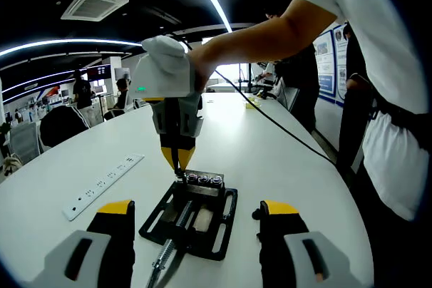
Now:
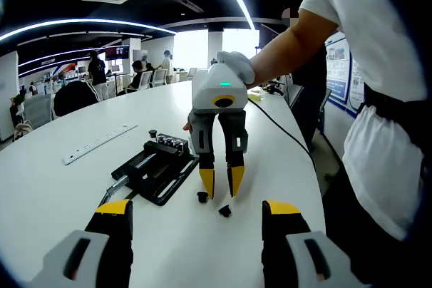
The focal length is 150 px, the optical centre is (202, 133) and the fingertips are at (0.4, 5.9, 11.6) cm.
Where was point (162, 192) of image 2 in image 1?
[215, 243]
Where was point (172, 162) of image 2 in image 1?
[214, 206]
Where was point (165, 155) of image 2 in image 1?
[204, 198]
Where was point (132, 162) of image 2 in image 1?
[162, 213]
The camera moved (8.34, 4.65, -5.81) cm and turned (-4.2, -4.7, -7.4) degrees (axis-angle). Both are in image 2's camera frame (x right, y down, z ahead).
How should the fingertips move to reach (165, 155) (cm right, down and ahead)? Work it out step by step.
In image 1: (204, 198)
Lens distortion: small
With the camera's turn undone = (204, 198) rotated by (4.2, 4.7, 7.4) degrees = (209, 186)
Shift in x = 209 - 165 = 44 px
Pixels from centre = 209 - 202 = 7 px
Depth = (focal length * move right - pixels from centre * move ahead) / shift = (150 * 8.34 - 7 * (-5.81)) / 44 = (1251 - (-40.67)) / 44 = 1291.67 / 44 = 29.4 cm
Right of the camera ≈ -7.4 cm
Down from the camera ≈ 4.3 cm
From the fingertips = (right, down, depth) - fingertips = (-7.4, 4.3, 29.4) - (0.4, 5.9, 11.6) = (-7.8, -1.6, 17.8) cm
Between the fingers? no
